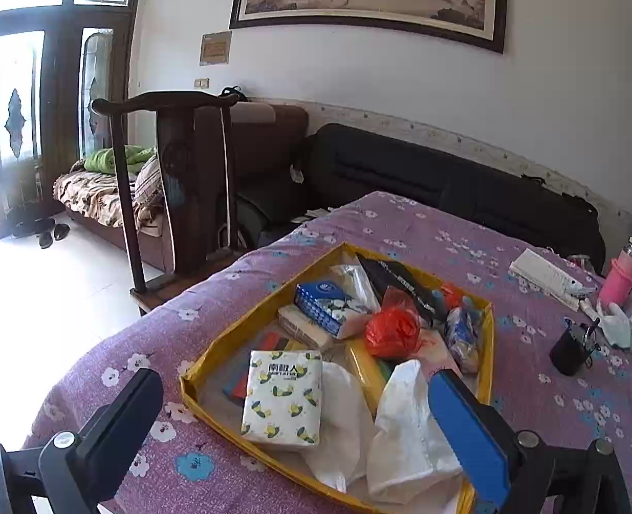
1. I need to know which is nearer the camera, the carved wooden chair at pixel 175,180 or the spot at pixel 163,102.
It's the spot at pixel 163,102.
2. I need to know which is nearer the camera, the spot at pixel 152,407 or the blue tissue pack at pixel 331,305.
It's the spot at pixel 152,407.
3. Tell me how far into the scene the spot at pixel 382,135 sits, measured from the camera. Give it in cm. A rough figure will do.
Its depth is about 174 cm.
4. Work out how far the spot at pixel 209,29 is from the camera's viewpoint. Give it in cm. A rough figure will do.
The depth is 198 cm.
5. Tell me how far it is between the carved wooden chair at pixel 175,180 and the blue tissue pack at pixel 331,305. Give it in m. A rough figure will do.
It's about 0.66 m.
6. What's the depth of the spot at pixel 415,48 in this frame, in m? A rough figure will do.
Roughly 1.52 m from the viewpoint.
